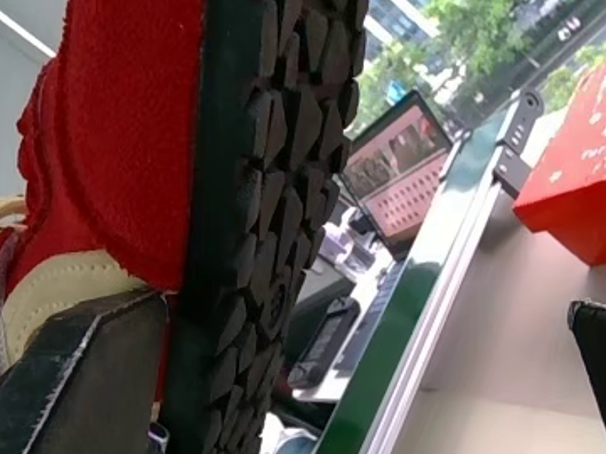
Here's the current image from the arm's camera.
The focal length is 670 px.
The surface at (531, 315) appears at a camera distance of 52 cm.
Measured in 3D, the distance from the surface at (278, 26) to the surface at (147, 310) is 4 cm.
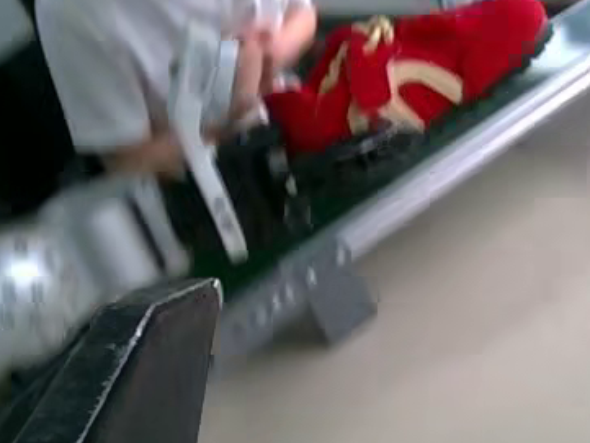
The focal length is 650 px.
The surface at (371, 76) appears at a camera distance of 40 cm.
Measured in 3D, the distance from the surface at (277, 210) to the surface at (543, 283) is 17 cm.
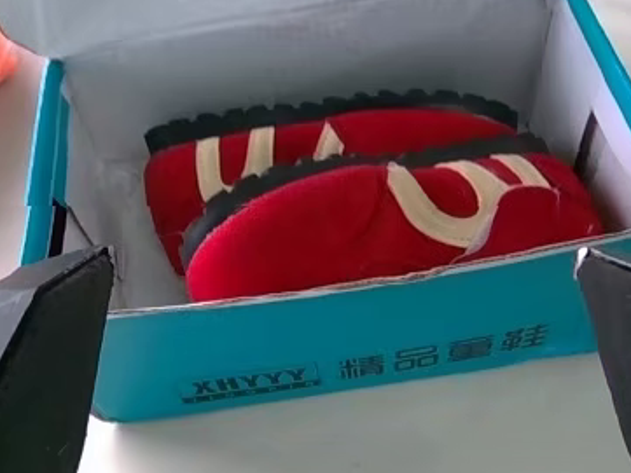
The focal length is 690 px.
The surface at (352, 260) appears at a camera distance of 22 cm.
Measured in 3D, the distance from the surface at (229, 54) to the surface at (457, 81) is 10 cm.
